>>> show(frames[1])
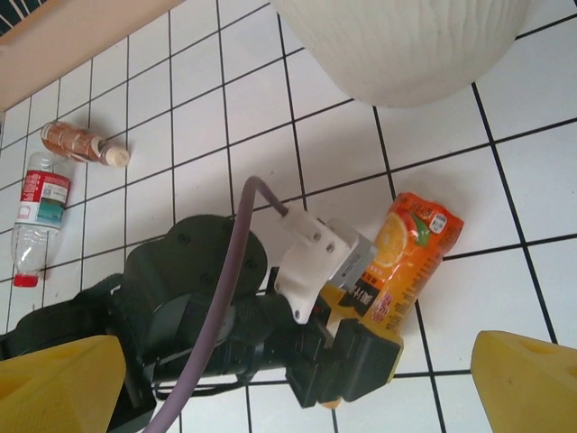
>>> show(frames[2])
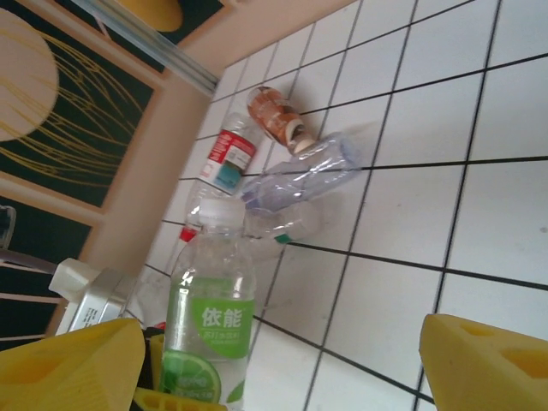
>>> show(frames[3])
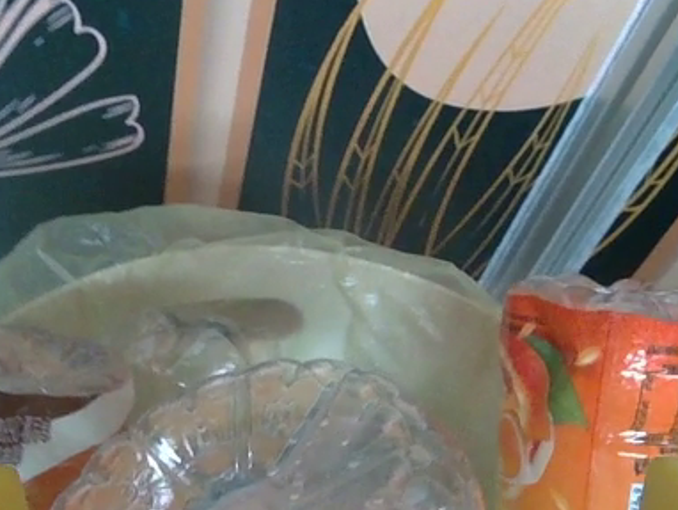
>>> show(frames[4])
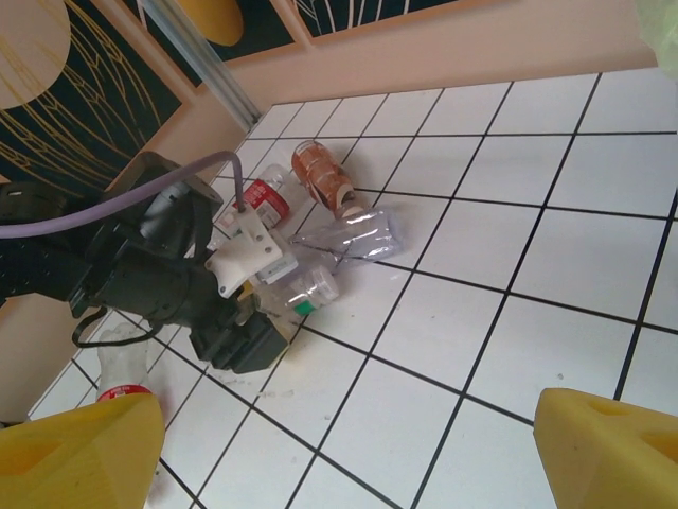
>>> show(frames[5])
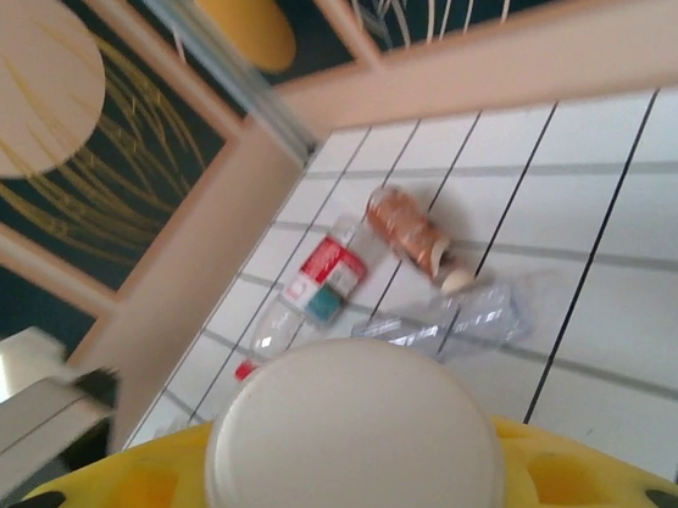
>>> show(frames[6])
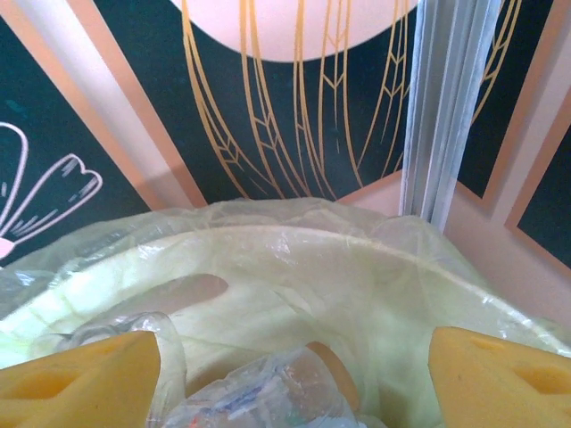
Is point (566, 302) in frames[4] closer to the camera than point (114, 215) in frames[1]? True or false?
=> true
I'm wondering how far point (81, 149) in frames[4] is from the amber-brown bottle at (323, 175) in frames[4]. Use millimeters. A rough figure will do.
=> about 463 millimetres
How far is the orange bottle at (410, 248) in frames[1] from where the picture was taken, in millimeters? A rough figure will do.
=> about 296 millimetres
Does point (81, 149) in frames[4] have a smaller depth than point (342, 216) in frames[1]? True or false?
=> false
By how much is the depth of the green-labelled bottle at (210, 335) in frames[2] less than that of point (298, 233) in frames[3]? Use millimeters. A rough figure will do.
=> 53 millimetres
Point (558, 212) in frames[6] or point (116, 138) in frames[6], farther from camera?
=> point (558, 212) in frames[6]
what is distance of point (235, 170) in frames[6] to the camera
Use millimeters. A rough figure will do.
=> about 299 millimetres
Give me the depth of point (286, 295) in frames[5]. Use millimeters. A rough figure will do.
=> about 538 millimetres
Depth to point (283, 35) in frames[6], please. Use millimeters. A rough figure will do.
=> about 237 millimetres
